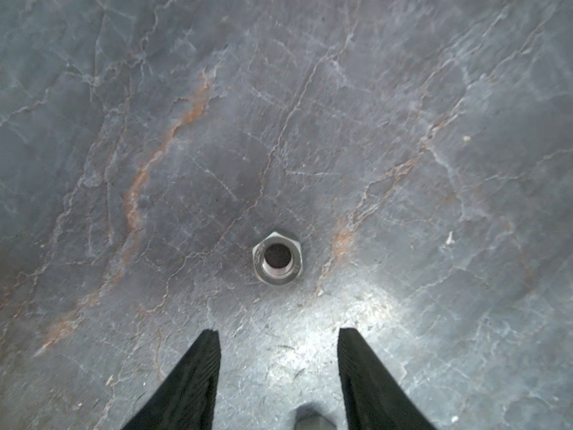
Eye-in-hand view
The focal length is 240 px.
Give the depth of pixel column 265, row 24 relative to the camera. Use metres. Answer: I'd estimate 0.115 metres.
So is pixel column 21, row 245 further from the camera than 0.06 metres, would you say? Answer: yep
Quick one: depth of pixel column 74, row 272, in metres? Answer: Roughly 0.127 metres.
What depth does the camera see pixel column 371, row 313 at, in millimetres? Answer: Around 135 millimetres.
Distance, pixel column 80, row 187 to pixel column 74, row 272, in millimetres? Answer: approx 45 millimetres
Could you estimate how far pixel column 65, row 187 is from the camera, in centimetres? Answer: Its depth is about 12.1 centimetres.
